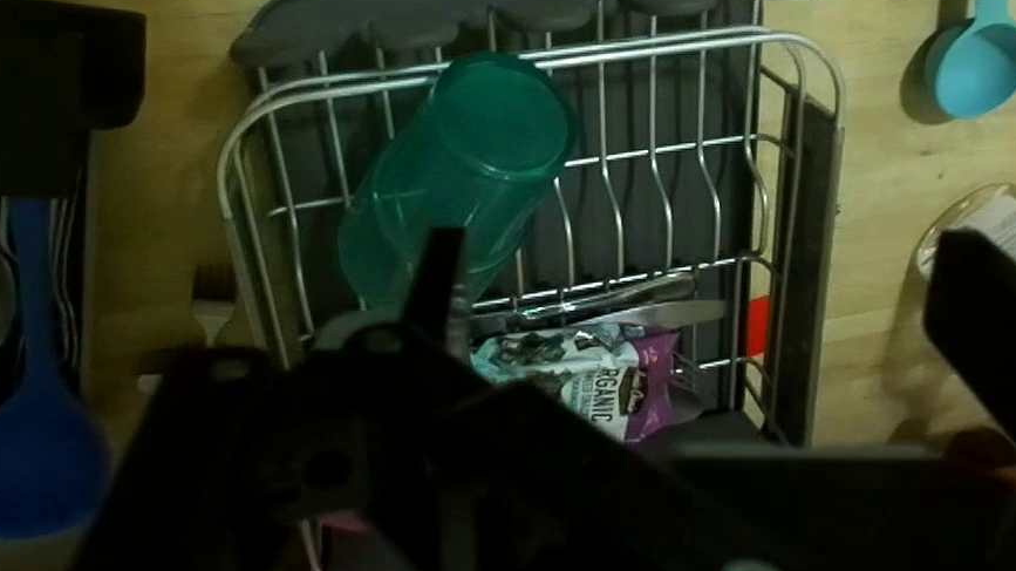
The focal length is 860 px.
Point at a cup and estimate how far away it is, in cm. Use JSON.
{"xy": [468, 174], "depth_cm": 36.0}
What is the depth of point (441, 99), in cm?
36.5
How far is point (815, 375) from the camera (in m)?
0.538
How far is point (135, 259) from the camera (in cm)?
53.7
